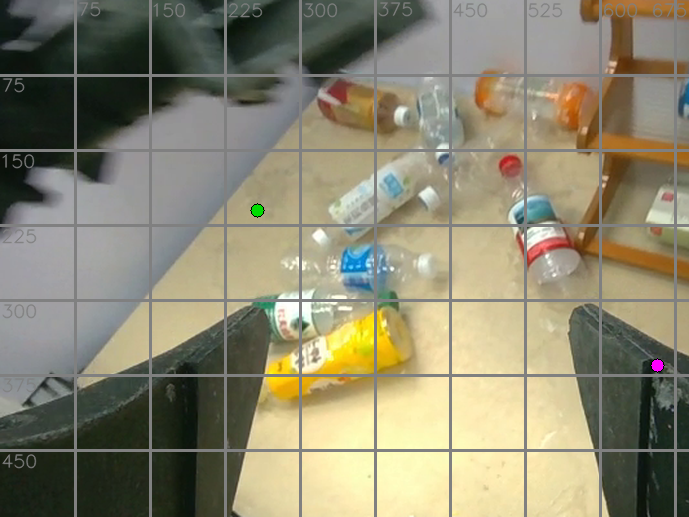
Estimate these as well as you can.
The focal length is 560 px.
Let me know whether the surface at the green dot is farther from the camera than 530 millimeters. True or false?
true
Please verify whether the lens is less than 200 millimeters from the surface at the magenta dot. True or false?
true
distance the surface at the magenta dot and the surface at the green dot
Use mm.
905 millimeters
